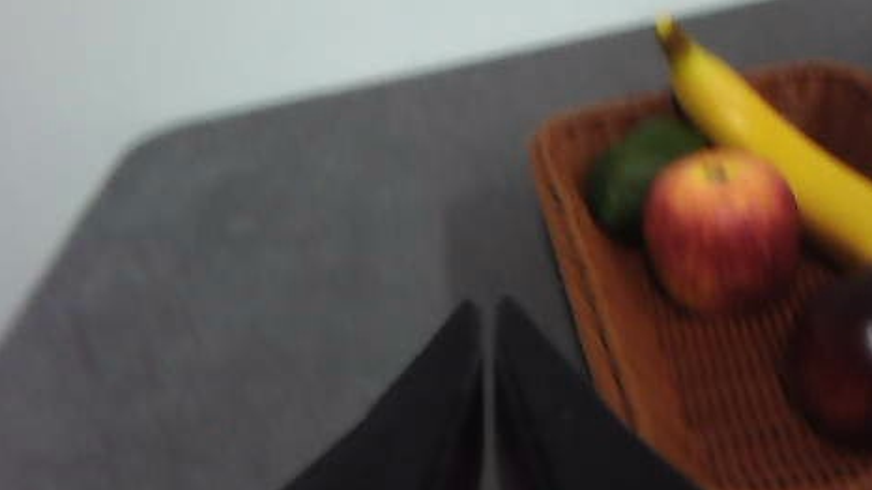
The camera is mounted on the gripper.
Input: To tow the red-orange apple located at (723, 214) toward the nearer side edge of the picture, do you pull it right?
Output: yes
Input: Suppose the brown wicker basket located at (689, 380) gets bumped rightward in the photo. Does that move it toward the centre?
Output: no
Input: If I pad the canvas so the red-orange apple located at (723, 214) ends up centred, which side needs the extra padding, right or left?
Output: right
